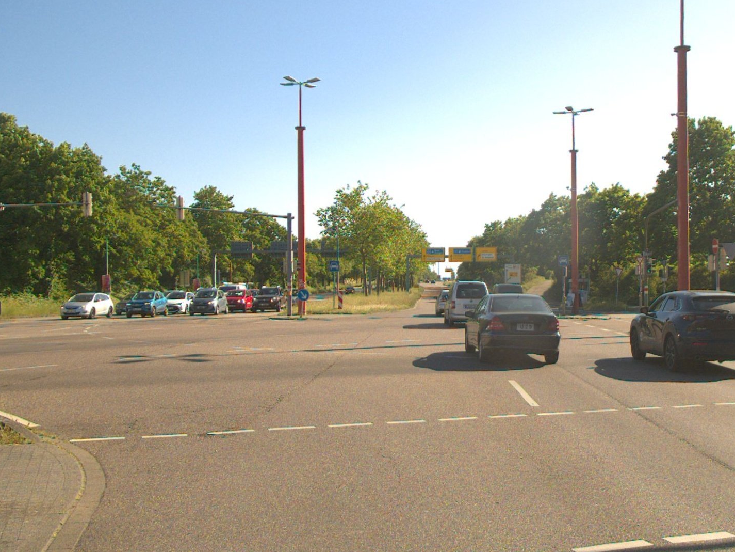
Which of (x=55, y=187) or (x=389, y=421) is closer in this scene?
(x=389, y=421)

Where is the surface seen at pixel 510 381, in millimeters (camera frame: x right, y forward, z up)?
(2413, 13931, -1697)

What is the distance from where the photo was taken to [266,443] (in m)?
8.62

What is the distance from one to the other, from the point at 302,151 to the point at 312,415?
125ft

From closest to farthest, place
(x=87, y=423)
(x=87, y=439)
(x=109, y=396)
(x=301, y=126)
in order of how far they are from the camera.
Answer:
(x=87, y=439) → (x=87, y=423) → (x=109, y=396) → (x=301, y=126)

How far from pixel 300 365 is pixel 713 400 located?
803 centimetres

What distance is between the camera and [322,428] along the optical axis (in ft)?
31.3

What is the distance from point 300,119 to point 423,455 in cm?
4092

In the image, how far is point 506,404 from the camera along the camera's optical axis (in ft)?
37.2

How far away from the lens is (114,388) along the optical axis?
13.1 meters

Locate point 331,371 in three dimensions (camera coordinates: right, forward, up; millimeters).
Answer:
(-671, 15637, -1698)

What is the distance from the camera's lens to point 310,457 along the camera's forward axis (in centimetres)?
792

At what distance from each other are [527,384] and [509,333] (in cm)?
286

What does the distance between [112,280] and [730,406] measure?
6602 centimetres

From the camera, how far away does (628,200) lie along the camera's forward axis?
7038 cm

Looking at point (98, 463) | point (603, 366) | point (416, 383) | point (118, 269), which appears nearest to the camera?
point (98, 463)

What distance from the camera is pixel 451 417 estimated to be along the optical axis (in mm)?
10237

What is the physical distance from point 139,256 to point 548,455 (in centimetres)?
7300

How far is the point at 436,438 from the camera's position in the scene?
8866mm

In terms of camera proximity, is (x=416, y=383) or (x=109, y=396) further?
(x=416, y=383)

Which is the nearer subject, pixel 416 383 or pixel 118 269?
pixel 416 383

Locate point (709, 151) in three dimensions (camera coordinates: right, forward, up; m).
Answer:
(26.24, 62.47, 9.11)

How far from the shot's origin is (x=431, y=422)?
9989 millimetres
